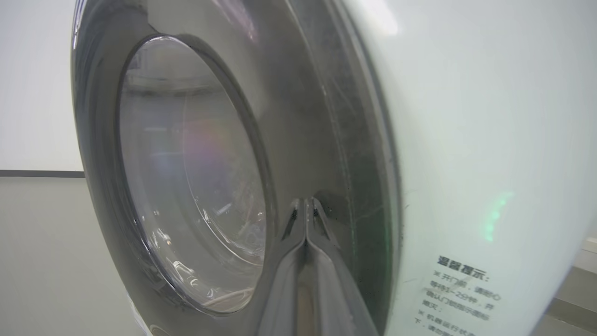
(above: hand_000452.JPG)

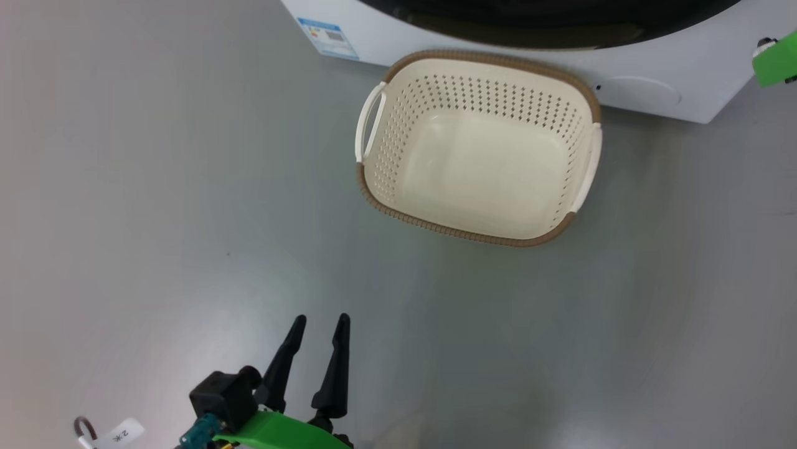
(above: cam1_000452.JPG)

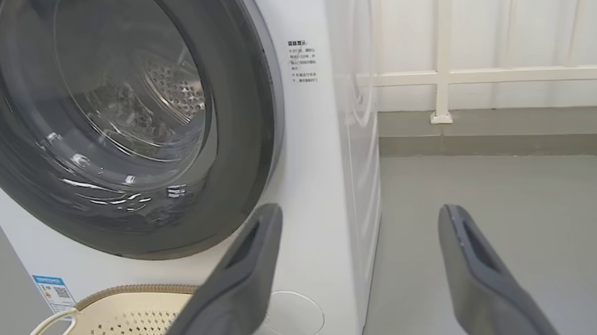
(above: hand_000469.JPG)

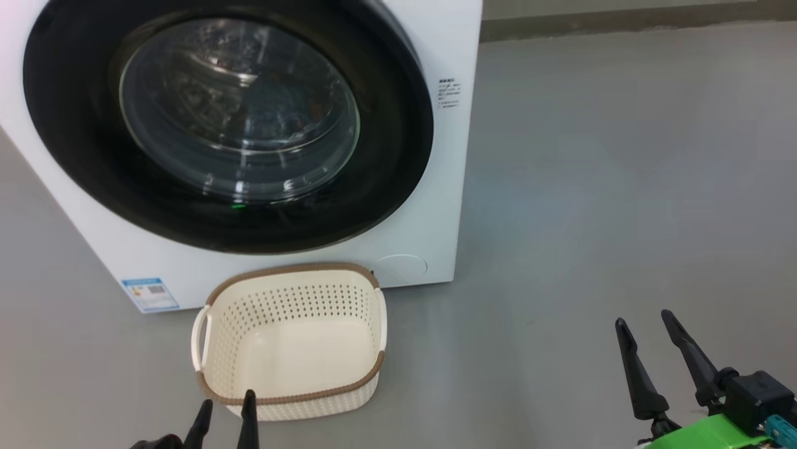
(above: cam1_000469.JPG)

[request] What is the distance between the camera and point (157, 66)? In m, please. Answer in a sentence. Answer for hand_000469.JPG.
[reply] Point (157, 66) appears at a camera distance of 0.527 m.
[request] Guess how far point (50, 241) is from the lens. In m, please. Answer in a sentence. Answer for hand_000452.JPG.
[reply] From the lens, point (50, 241) is about 0.772 m away.
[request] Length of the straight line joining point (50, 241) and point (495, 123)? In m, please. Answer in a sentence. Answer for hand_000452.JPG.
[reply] The estimated distance from point (495, 123) to point (50, 241) is 1.213 m.
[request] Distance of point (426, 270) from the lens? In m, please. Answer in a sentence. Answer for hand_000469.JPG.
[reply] Point (426, 270) is at a depth of 0.774 m.
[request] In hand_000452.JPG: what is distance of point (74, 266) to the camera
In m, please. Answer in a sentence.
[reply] The camera sees point (74, 266) at a depth of 0.687 m.
